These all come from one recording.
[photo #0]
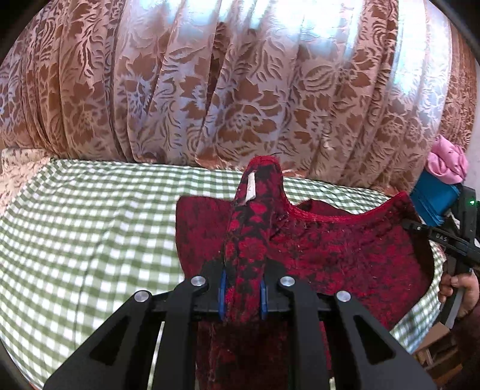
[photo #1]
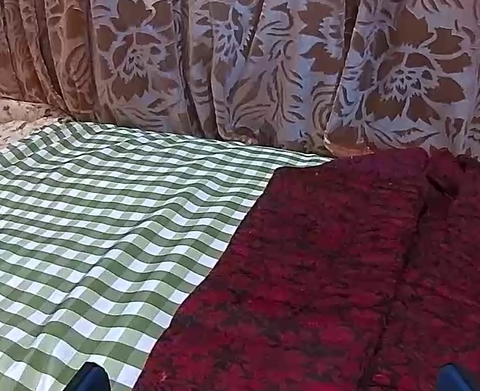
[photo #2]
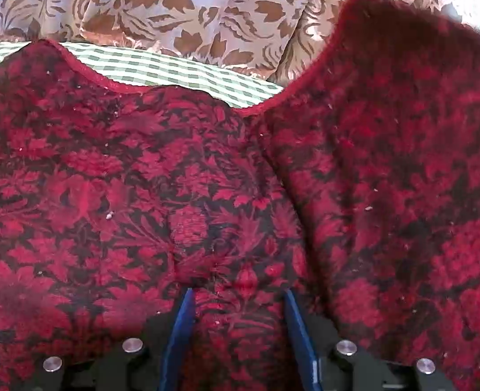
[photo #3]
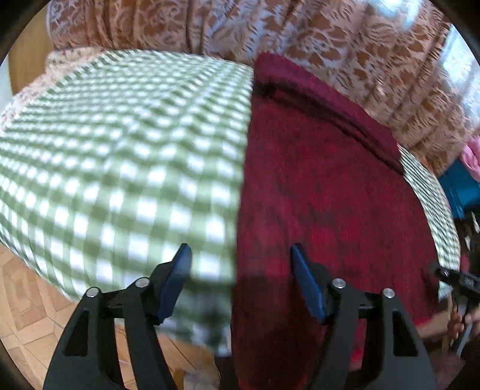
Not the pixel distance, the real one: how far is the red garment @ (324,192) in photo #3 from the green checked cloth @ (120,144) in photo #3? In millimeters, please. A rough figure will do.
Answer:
207
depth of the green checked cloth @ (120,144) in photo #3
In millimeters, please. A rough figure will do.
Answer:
148
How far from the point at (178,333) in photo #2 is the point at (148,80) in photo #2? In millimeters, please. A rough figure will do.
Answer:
314
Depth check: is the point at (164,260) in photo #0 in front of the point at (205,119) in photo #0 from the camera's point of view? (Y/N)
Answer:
Y
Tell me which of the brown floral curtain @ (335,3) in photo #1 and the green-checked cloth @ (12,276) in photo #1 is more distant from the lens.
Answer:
brown floral curtain
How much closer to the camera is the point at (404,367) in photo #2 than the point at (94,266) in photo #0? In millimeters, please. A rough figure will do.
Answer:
129
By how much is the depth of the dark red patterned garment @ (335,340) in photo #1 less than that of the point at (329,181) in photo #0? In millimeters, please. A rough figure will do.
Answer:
367
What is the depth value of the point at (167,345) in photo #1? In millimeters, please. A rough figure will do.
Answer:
210
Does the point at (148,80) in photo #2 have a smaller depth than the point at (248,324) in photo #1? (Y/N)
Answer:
N
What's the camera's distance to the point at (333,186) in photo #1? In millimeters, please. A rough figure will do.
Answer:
408
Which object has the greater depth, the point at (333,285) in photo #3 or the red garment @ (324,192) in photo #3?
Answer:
red garment @ (324,192) in photo #3
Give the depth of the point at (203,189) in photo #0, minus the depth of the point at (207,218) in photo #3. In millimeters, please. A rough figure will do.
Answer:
270
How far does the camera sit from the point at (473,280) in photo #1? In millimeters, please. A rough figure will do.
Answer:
285
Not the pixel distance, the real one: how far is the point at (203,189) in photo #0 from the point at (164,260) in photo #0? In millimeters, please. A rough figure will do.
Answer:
197
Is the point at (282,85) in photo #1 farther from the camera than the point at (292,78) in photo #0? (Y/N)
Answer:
Y
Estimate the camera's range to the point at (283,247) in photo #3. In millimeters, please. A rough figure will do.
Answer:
121
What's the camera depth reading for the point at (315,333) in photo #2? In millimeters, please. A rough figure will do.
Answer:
82
